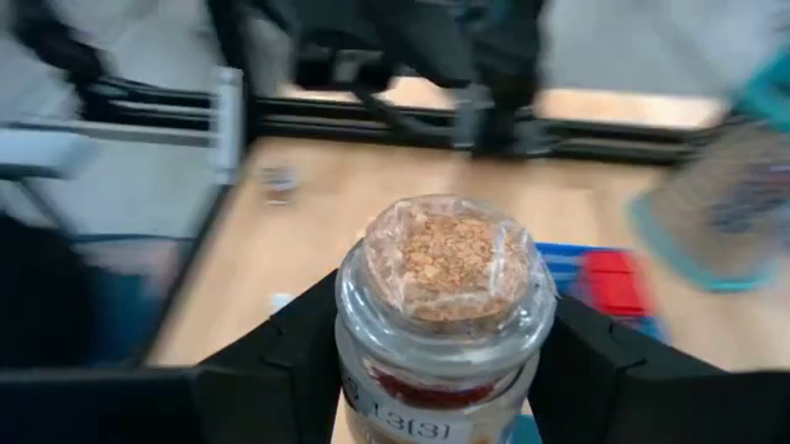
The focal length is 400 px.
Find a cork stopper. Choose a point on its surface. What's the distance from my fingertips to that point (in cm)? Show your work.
Where the fingertips would meet: pixel (432, 288), depth ≈ 10.9 cm
Cork stopper: pixel (446, 247), depth ≈ 6.9 cm
Forward = object depth - fingertip depth = 6.9 - 10.9 = -4.0 cm
Right of the fingertips ≈ -0.2 cm
Down from the fingertips ≈ -1.4 cm
Total distance = √(forward² + right² + down²) = √((-4.0)² + (-0.2)² + (-1.4)²) = 4.2 cm
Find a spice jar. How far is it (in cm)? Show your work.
Location: (446, 291)
Edge pixels: (337, 319), (552, 319)
Apparent span = 552 - 337 = 215 px
True span ≈ 3.5 cm
Distance from the camera = focal length × true span / apparent span = 400 × 3.5 / 215 = 6.5 cm
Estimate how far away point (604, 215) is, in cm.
51.7
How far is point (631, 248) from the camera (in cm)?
48.3
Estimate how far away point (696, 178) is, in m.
0.43
